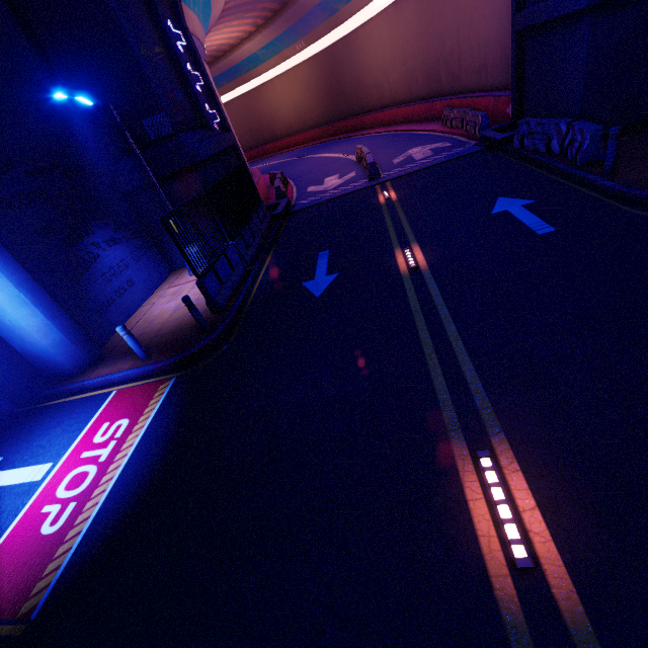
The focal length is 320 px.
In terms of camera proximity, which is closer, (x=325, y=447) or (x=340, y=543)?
(x=340, y=543)

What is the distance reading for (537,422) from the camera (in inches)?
161

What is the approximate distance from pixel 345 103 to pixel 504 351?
37.1 m

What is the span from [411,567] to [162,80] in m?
15.1

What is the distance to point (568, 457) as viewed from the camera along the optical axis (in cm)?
367

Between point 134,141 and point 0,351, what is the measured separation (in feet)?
26.8

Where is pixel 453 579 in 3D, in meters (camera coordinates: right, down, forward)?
(1.26, 2.49, 3.16)

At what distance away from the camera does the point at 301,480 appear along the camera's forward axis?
452cm

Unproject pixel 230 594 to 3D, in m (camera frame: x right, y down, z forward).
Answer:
(-1.06, 3.07, 3.68)

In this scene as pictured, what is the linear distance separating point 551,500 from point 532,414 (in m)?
1.09

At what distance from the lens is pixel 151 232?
1329 centimetres

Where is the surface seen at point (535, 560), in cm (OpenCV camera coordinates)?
(200, 224, 307)

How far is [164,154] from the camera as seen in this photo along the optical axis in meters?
11.6

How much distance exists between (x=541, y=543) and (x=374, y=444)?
2.05m

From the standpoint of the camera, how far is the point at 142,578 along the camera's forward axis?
4148mm

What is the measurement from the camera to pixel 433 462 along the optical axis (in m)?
4.12

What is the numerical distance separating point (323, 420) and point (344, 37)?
3673cm

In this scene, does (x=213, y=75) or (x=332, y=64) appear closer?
(x=332, y=64)

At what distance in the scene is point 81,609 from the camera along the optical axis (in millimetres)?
4090

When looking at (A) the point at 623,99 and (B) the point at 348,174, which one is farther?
(B) the point at 348,174

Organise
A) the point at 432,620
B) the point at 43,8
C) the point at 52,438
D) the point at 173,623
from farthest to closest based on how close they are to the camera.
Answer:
the point at 43,8, the point at 52,438, the point at 173,623, the point at 432,620

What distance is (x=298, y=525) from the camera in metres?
4.04

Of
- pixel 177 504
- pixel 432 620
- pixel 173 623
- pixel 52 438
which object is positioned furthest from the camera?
pixel 52 438
